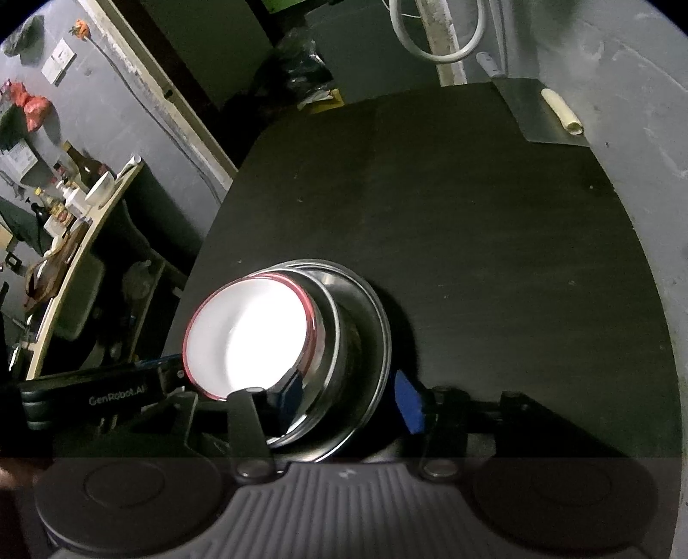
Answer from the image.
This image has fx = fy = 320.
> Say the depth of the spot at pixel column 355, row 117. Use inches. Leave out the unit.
16.5
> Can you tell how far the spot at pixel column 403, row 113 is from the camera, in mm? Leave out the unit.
384
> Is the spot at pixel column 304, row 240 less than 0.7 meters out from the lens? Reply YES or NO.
YES
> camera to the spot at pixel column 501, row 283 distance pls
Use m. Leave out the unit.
0.223
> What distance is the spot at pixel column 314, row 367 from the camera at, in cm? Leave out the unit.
15.2
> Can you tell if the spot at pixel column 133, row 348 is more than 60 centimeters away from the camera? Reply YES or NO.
YES
